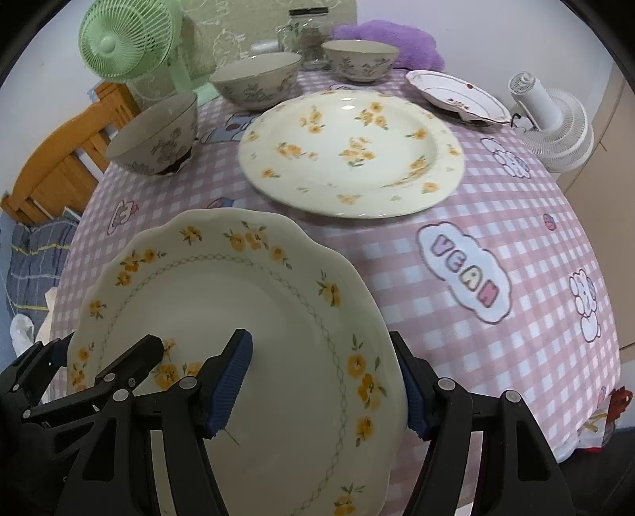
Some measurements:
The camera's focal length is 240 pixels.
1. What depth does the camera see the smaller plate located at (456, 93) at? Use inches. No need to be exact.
11 in.
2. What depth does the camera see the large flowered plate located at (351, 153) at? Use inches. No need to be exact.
9 in.
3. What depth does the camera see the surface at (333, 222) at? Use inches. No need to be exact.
7 in.
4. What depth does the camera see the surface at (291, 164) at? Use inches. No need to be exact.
8 in.
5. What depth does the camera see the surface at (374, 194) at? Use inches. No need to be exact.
6 in.
